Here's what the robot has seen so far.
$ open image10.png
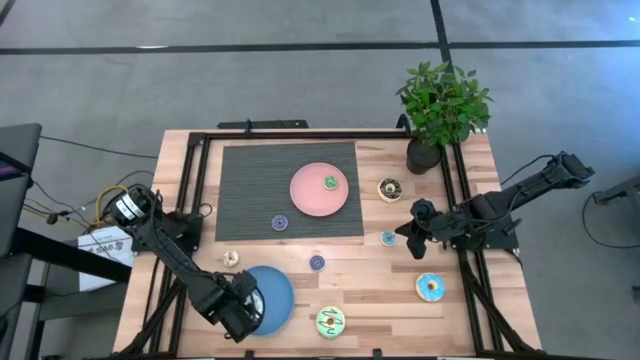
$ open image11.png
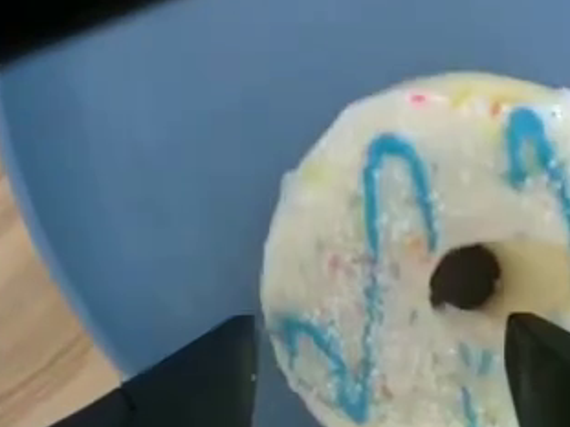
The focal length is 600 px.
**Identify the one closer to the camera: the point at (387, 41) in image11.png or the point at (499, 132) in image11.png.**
point at (499, 132) in image11.png

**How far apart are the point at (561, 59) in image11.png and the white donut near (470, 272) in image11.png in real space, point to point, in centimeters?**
5.4

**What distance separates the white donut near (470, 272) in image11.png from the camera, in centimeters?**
11.2

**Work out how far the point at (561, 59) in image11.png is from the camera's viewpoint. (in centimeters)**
12.7

